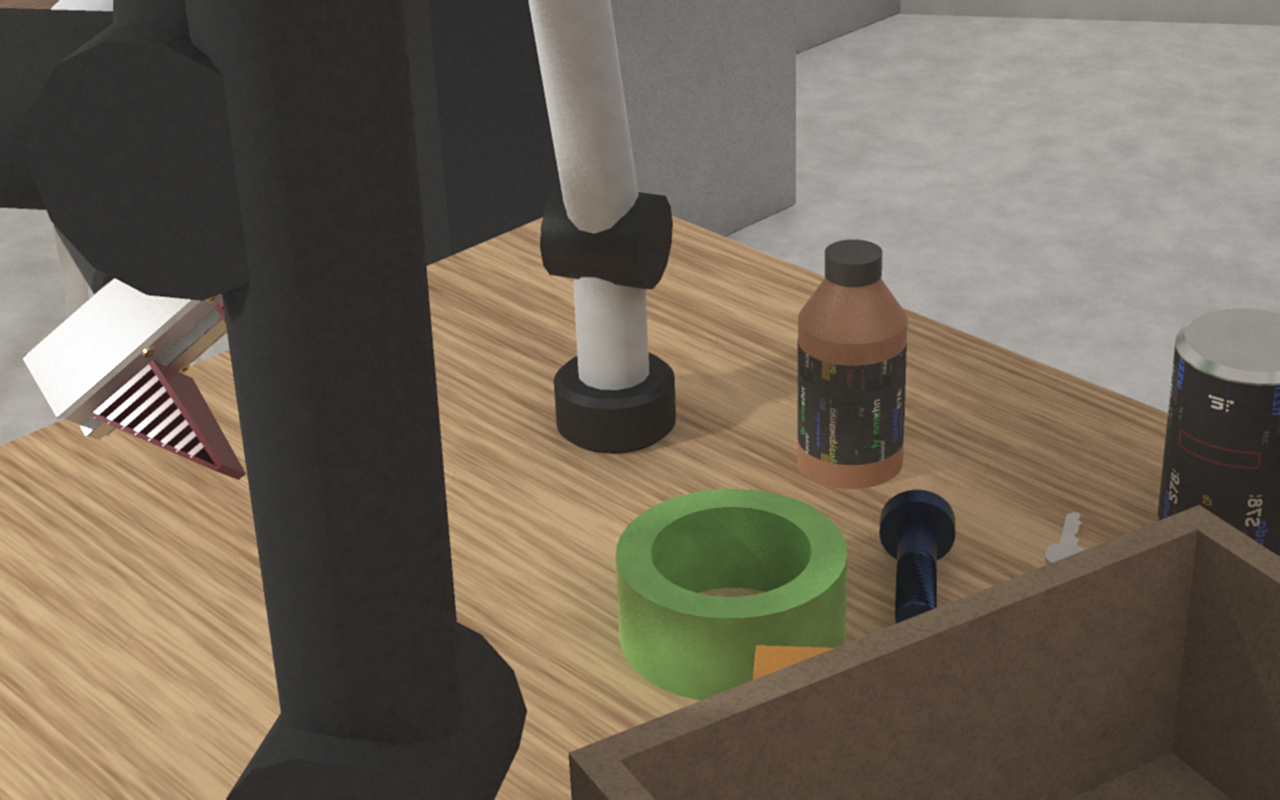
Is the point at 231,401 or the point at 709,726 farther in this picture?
the point at 231,401

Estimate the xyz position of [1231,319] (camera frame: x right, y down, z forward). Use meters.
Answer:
(0.294, -0.040, 1.033)

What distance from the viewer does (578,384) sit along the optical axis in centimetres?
115.4

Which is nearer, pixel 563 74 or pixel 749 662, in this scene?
pixel 749 662

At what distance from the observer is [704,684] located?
956 millimetres

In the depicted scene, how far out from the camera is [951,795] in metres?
0.846

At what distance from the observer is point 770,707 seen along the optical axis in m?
0.769

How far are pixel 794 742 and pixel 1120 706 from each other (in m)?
0.173

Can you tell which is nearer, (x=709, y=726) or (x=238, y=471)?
(x=709, y=726)

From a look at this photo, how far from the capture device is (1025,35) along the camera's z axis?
3470mm

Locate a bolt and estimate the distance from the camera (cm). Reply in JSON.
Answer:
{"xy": [916, 547], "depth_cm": 101.3}

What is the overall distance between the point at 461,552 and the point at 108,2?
0.340 meters

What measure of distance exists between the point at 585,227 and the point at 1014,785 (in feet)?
1.276

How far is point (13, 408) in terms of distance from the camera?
249.1cm

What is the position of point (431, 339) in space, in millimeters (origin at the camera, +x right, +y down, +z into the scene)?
(-65, -19, 646)

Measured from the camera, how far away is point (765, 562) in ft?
3.367

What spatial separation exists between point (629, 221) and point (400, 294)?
48.5 cm

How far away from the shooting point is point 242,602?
1044 millimetres
